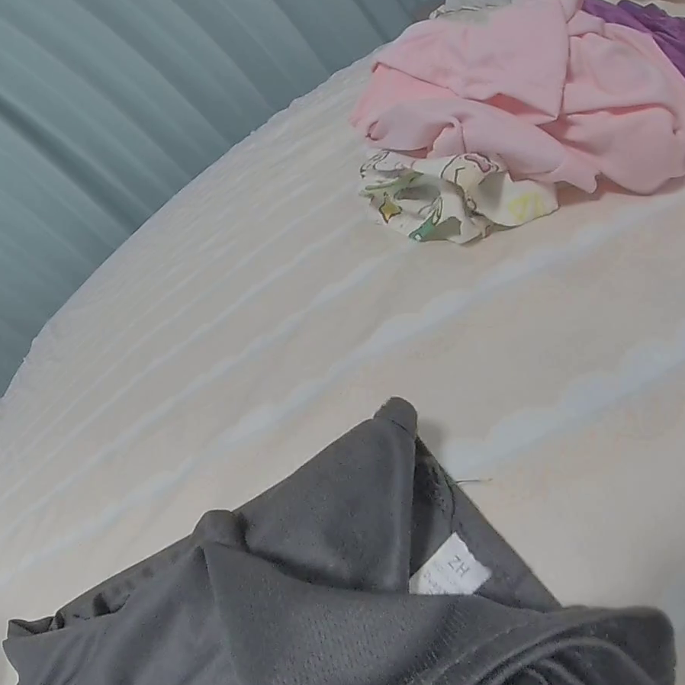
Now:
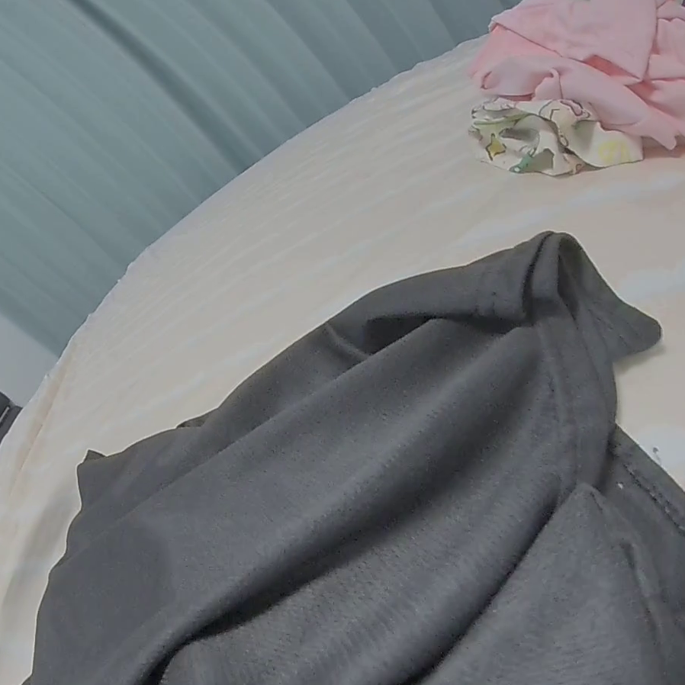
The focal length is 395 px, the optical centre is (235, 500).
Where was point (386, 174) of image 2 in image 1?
[275, 245]
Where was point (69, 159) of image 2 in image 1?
out of view
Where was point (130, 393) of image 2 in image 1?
[46, 519]
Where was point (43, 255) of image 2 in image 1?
out of view
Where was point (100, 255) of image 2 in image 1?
[4, 331]
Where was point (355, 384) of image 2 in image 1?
[269, 610]
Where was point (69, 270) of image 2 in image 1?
out of view
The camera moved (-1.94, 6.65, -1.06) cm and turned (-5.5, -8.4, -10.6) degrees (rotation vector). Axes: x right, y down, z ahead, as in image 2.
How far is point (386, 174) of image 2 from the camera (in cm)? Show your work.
Match in image 1: (275, 245)
Lens distortion: too large to triangulate
Estimated depth: about 30.3 cm
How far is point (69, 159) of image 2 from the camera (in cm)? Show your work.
Match in image 1: out of view, so can't triangulate
Estimated depth: about 129.7 cm
